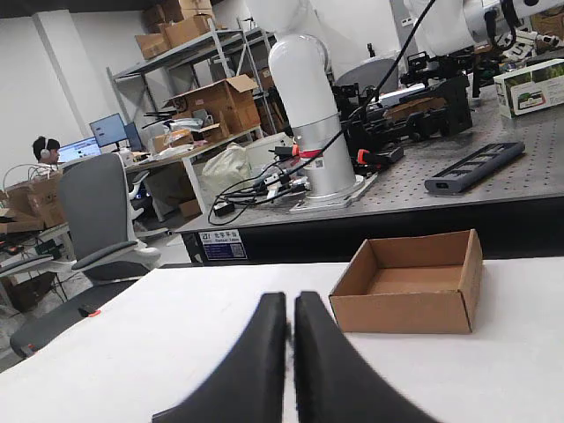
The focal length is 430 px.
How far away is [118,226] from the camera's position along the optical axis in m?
1.391

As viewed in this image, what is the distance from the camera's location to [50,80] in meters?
3.346

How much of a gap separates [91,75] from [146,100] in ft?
1.571

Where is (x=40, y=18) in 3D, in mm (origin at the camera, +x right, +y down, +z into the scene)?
(-1896, -1292, 3270)

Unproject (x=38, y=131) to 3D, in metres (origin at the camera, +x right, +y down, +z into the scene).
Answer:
(-1.882, -0.438, 3.216)

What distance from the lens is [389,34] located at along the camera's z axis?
3.739 m

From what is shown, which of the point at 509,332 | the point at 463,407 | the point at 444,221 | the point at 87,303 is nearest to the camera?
the point at 463,407

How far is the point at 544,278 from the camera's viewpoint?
49.4 centimetres

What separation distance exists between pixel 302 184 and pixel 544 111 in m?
0.563

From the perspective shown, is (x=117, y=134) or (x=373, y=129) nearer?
(x=373, y=129)

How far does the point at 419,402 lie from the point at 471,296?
0.134 m

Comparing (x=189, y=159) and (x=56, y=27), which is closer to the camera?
(x=189, y=159)

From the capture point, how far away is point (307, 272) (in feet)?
2.297

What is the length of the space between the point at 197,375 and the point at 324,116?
443mm

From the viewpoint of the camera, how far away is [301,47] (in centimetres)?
70.0

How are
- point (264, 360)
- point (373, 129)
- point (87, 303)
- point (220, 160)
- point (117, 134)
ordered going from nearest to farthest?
1. point (264, 360)
2. point (373, 129)
3. point (87, 303)
4. point (220, 160)
5. point (117, 134)

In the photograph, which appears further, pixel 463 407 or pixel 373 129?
pixel 373 129

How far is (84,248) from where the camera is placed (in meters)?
1.444

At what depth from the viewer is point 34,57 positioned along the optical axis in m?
3.267

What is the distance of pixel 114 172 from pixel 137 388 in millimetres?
1032

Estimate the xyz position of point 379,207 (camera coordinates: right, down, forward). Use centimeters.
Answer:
(13.8, 2.6, 69.4)

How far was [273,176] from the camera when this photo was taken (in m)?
0.889

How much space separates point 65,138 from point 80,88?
42.1cm
